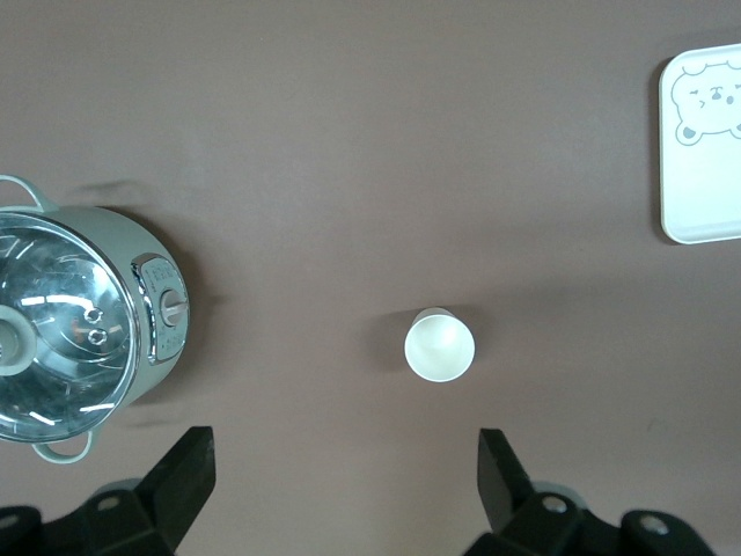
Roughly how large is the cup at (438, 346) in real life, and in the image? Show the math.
Real size ≈ 7.6 cm
Opposite edges: (410, 328), (468, 366)
Size in pixels = sqrt((468 - 410)^2 + (366 - 328)^2) = 69 px
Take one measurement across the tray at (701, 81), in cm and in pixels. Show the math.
Real size ≈ 22.1 cm
Opposite edges: (700, 50), (700, 242)
Size in pixels = 242 - 50 = 192 px
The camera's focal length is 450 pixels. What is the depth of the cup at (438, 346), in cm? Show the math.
Depth = focal length * real size / size in pixels = 450 * 7.6 / 69 = 49.6 cm
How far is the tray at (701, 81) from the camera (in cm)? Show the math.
Depth = focal length * real size / size in pixels = 450 * 22.1 / 192 = 51.8 cm
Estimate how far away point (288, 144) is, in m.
0.543
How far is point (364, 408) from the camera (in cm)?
59.8
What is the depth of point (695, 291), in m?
0.560
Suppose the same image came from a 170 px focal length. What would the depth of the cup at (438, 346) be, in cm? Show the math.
Depth = focal length * real size / size in pixels = 170 * 7.6 / 69 = 18.7 cm
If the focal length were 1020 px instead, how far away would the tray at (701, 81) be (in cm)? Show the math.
Depth = focal length * real size / size in pixels = 1020 * 22.1 / 192 = 117.4 cm
